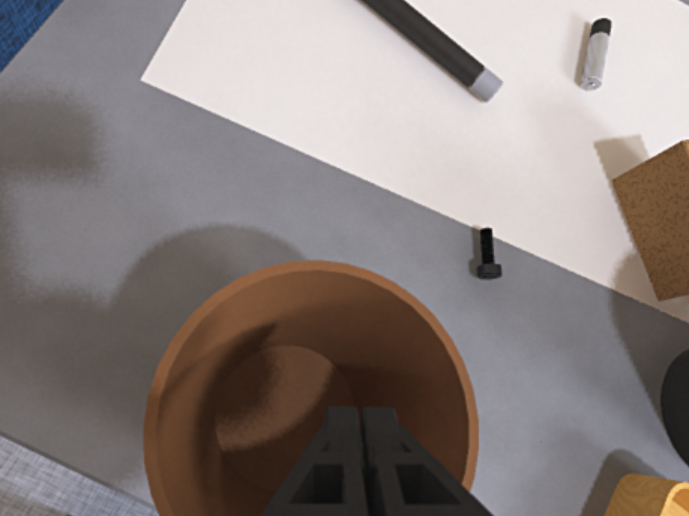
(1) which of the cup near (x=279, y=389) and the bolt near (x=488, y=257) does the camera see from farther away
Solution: the bolt
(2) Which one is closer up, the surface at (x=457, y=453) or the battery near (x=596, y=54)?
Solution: the surface at (x=457, y=453)
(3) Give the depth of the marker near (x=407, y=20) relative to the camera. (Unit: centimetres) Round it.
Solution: 26 centimetres
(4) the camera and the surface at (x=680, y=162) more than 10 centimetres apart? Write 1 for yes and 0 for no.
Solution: 1
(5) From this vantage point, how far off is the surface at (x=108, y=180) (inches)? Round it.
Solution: 8 inches
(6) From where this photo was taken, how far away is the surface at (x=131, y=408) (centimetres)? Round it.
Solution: 18 centimetres
